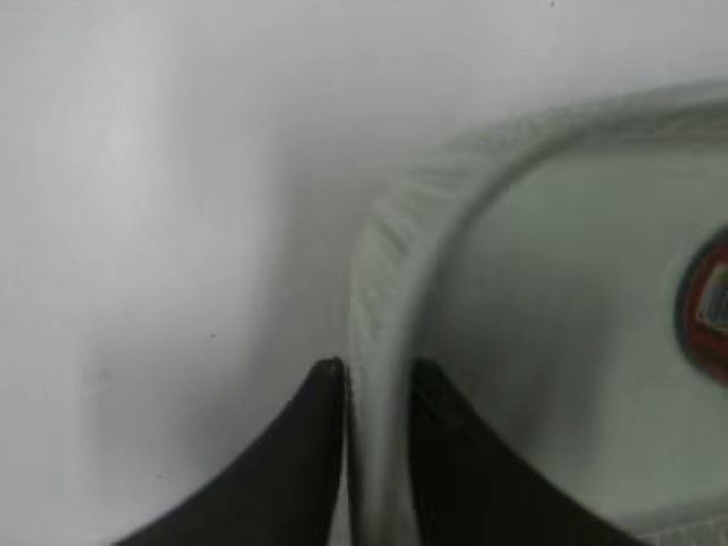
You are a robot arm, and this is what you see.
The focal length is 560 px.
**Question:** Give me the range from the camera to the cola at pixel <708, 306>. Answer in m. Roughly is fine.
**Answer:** 0.17

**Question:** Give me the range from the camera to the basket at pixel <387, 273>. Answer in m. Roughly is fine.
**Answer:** 0.16

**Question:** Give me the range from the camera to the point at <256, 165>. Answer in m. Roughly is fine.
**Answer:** 0.14

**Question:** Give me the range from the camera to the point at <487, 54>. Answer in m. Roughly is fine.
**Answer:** 0.15

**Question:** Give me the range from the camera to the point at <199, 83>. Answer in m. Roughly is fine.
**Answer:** 0.14

